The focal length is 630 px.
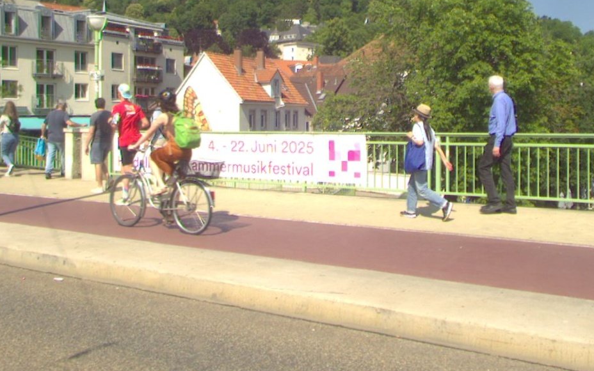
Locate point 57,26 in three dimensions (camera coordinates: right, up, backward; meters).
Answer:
(-20.39, 13.07, -52.56)

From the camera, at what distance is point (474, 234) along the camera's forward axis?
736 cm

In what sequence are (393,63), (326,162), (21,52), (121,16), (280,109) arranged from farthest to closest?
(121,16)
(280,109)
(21,52)
(393,63)
(326,162)

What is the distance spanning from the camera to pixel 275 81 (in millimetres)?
55954

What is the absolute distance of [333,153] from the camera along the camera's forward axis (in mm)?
10808

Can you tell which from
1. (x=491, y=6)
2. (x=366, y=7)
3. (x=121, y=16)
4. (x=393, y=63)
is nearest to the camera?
(x=491, y=6)

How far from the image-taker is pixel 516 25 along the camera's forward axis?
95.3 ft

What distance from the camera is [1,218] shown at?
28.8ft

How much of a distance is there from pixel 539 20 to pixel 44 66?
39.0 metres

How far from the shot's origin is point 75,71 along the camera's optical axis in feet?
176

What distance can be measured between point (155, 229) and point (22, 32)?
48.4 metres

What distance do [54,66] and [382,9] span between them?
35.4 metres

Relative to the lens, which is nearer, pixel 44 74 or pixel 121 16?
pixel 44 74

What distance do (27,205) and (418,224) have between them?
612 centimetres

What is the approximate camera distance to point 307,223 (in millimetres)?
8075

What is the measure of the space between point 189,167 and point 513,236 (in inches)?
150

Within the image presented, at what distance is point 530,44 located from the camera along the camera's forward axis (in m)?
28.6

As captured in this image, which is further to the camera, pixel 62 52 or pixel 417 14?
pixel 62 52

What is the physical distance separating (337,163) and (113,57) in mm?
49180

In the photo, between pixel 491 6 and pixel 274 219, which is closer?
pixel 274 219

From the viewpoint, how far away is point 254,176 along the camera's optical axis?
11749 mm

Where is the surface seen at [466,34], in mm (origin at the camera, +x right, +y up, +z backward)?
(7857, 6724, -28603)

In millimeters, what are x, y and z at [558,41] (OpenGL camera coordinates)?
(14188, 7482, -33577)
